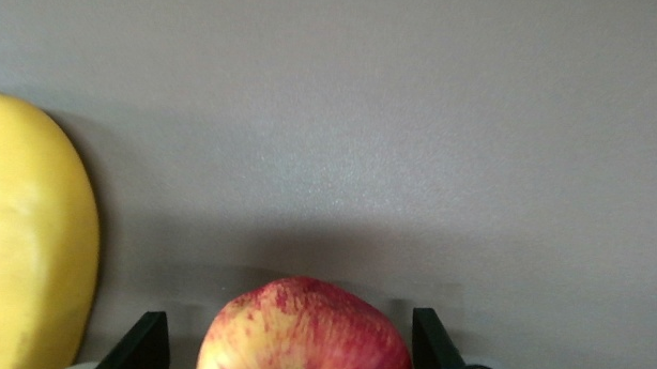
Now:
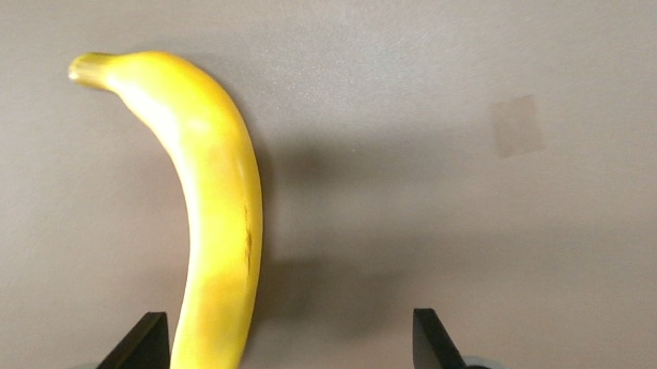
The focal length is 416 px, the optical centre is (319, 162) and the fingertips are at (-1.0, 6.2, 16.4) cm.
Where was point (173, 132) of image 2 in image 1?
out of view
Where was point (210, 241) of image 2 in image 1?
out of view
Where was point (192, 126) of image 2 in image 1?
[2, 200]
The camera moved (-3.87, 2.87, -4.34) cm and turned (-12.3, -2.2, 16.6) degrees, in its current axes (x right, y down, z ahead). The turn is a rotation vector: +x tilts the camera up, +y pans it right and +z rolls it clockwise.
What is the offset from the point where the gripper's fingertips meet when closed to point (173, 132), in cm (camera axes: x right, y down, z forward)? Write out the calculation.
In image 1: out of view, so can't triangulate
Depth by eye ≈ 18.9 cm
Right of the camera = (x − centre x) × depth / focal length = (173 − 319) × 18.9 / 416 = -6.6 cm
Down from the camera = (y − centre y) × depth / focal length = (132 − 162) × 18.9 / 416 = -1.4 cm
Offset = (right, down, depth) − fingertips = (-6.6, -1.4, 18.9) − (-1.0, 6.2, 16.4) = (-5.6, -7.6, 2.5) cm
Would closing now pinch that exact spot? no
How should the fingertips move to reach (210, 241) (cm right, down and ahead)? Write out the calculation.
In image 1: out of view, so can't triangulate
Depth by eye ≈ 19.0 cm
Right of the camera = (x − centre x) × depth / focal length = (210 − 319) × 19.0 / 416 = -5.0 cm
Down from the camera = (y − centre y) × depth / focal length = (241 − 162) × 19.0 / 416 = 3.6 cm
Offset = (right, down, depth) − fingertips = (-5.0, 3.6, 19.0) − (-1.0, 6.2, 16.4) = (-4.0, -2.6, 2.6) cm
Would closing now pinch that exact spot? no
